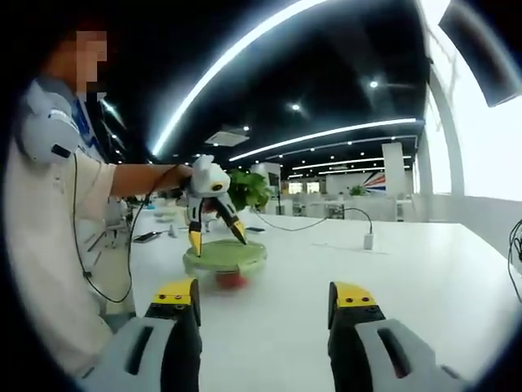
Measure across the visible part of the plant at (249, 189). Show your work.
Actual size ≈ 16.2 cm
Edges: (246, 173), (252, 205)
Size in pixels = √((252 − 246)² + (205 − 173)²) = 33 px
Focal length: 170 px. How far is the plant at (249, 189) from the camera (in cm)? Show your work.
Distance = focal length × actual size ÷ size in pixels = 170 × 16.2 ÷ 33 = 83.5 cm
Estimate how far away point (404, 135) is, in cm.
361.6
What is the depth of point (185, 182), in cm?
37.7
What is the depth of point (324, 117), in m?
3.396
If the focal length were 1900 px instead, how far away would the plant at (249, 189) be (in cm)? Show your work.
Distance = focal length × actual size ÷ size in pixels = 1900 × 16.2 ÷ 33 = 932.7 cm
